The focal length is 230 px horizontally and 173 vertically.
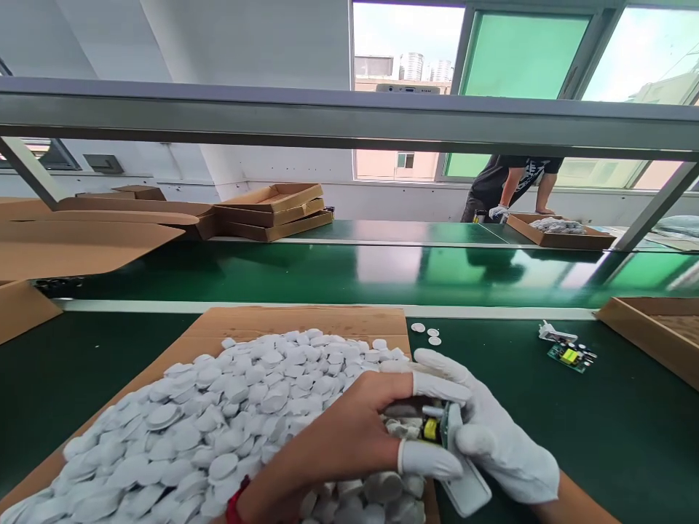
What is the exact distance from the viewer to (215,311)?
19.43 inches

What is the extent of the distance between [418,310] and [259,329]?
11.75 inches

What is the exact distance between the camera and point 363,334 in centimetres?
40.8

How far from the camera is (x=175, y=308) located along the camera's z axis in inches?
19.86

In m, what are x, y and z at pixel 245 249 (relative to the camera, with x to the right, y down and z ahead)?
(-0.398, -0.064, 0.967)

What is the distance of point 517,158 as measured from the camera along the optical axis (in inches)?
47.12

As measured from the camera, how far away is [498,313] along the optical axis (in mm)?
428

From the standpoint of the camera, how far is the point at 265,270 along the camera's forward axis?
0.98 m

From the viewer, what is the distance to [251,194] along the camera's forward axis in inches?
43.19

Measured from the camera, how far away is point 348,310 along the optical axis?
463 mm

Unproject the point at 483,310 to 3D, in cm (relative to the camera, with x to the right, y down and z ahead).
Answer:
(27.6, 13.4, 43.4)

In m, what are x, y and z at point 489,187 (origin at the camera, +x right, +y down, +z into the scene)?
(1.008, -0.716, 1.492)

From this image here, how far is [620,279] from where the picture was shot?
306.0 centimetres
